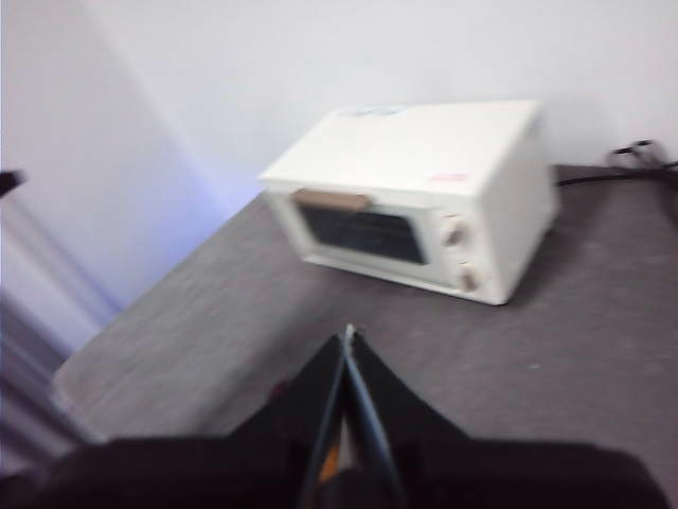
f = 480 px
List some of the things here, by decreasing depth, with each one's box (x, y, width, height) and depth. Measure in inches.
1. black cable: [556, 140, 122, 88]; 28.2 in
2. white toaster oven: [260, 101, 297, 203]; 20.5 in

